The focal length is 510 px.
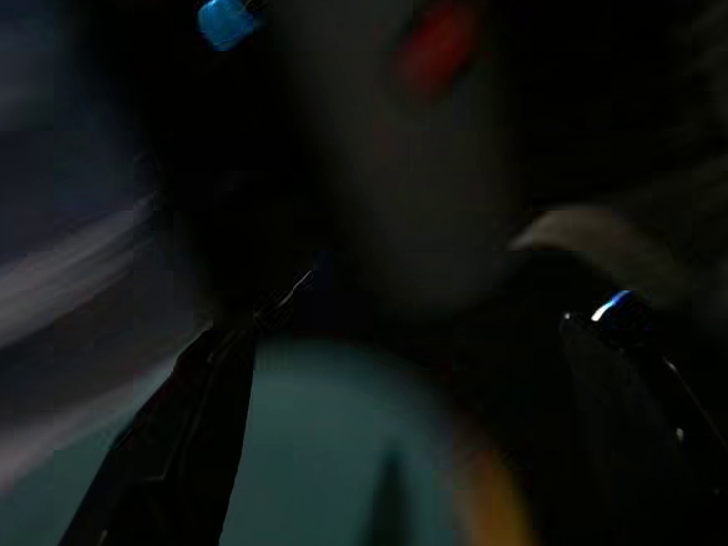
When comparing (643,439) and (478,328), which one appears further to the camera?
(478,328)

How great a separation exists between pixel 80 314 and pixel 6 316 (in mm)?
37

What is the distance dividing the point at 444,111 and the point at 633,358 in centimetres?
23.7

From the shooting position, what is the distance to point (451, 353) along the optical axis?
286 millimetres

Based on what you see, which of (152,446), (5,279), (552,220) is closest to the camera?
(152,446)

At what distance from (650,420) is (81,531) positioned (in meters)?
0.078

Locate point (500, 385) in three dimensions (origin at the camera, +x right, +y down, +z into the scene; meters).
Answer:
(0.067, 0.055, 0.247)

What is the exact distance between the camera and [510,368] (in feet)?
0.847

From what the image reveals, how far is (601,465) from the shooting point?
88 mm

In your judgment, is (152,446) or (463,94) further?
(463,94)

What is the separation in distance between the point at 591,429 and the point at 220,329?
0.072 meters

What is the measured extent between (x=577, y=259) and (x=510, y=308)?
7.6cm

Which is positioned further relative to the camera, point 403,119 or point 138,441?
point 403,119

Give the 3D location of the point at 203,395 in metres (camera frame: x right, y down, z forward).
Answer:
(-0.025, 0.019, 0.079)

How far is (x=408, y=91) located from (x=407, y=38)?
0.028 meters

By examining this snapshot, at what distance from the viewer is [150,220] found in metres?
0.344

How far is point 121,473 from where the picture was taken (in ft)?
0.221

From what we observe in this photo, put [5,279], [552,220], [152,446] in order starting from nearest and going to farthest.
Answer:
1. [152,446]
2. [5,279]
3. [552,220]

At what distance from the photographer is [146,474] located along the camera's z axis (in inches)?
2.61

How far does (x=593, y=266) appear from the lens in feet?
1.098

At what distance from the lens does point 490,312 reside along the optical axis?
31.4cm

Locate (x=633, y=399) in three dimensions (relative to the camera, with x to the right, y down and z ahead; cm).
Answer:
(4.3, 2.0, 7.9)

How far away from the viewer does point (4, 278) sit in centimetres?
27.5
